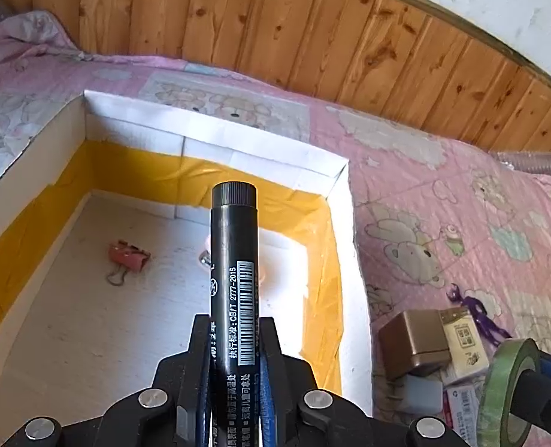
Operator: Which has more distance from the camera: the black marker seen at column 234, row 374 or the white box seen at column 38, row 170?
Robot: the white box
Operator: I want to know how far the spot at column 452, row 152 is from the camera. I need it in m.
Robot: ~0.647 meters
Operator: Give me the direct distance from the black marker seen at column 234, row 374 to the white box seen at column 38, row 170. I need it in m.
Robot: ~0.214 meters
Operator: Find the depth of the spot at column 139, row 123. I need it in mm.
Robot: ~274 millimeters
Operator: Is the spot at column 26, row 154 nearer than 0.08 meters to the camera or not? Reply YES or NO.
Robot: NO
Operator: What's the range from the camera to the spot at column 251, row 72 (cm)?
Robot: ~58.5 centimeters
